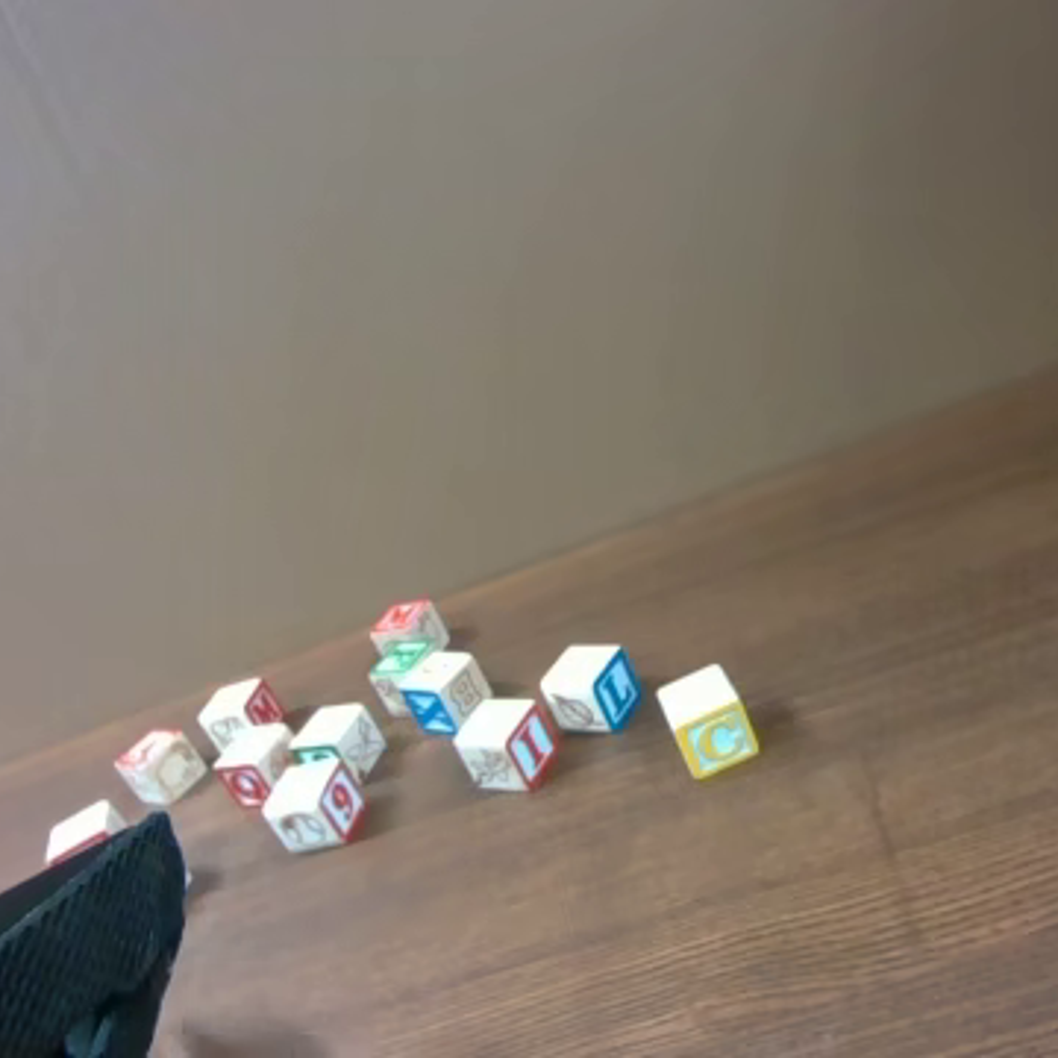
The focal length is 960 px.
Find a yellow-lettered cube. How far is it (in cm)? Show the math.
Location: (700, 721)
Edges: (689, 674), (729, 768)
Size in pixels = √((729 − 689)² + (768 − 674)²) = 102 px
Real size ≈ 4.2 cm
Depth = focal length × real size ÷ size in pixels = 960 × 4.2 ÷ 102 = 39.5 cm
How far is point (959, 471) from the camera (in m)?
0.543
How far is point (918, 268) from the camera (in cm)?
59.1
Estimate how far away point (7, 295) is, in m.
0.553
